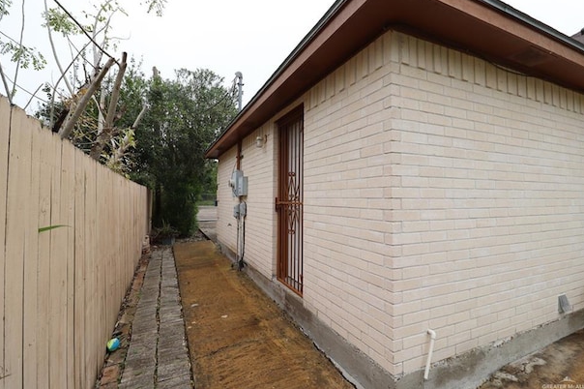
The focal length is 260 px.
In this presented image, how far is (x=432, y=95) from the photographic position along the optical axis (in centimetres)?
220

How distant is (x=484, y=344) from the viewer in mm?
2421

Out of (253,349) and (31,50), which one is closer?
(253,349)

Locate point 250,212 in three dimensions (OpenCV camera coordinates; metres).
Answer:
(-0.84, 0.36, 5.37)

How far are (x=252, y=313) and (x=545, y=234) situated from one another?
361cm

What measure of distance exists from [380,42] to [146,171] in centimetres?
923

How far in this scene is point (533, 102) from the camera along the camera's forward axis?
2803 millimetres

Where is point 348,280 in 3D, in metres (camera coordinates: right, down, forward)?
(0.53, 0.80, 2.48)

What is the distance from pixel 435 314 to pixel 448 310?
0.15 metres

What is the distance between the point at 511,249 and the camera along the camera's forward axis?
8.64 feet

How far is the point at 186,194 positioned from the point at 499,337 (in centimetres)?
987

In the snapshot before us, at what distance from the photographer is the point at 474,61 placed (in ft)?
7.91

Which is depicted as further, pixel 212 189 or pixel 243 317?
pixel 212 189

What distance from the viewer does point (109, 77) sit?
6028mm

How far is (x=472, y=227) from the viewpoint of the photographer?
7.85ft

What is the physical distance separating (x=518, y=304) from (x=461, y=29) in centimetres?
261

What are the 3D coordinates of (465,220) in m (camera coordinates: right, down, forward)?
(1.52, 0.23, 2.35)

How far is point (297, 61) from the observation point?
2.74m

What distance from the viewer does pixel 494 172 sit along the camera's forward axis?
2519mm

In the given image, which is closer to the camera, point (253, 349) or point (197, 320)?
point (253, 349)

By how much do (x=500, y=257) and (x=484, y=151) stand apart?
1025mm

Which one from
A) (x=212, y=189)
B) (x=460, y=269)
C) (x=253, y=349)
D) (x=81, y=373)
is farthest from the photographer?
(x=212, y=189)

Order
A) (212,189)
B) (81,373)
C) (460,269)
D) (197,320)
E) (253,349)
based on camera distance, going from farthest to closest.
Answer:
(212,189) → (197,320) → (253,349) → (460,269) → (81,373)
